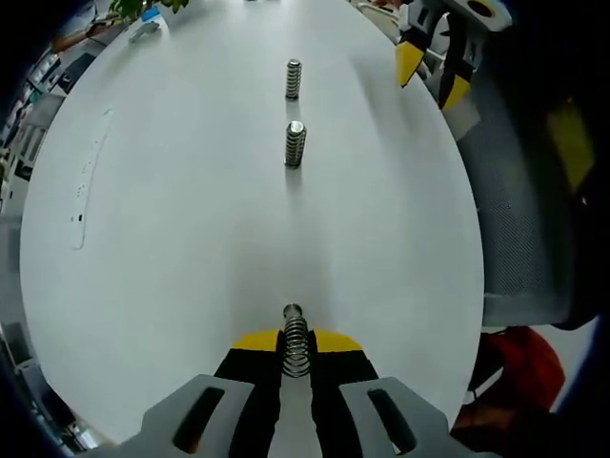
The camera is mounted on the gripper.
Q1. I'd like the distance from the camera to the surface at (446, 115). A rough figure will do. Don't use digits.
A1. two hundred twenty-six millimetres

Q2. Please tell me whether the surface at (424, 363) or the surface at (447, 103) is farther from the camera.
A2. the surface at (424, 363)

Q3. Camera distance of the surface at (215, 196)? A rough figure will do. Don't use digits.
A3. one hundred eighty-two millimetres

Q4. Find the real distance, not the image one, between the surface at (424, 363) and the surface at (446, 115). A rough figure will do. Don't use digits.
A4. three hundred seventy-five millimetres

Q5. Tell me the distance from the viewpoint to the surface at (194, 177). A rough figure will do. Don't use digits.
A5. one hundred eighty-four millimetres

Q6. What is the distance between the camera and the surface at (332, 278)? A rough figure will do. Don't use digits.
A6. one hundred eighty millimetres

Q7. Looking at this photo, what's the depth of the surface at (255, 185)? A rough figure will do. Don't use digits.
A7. one hundred eighty-six millimetres

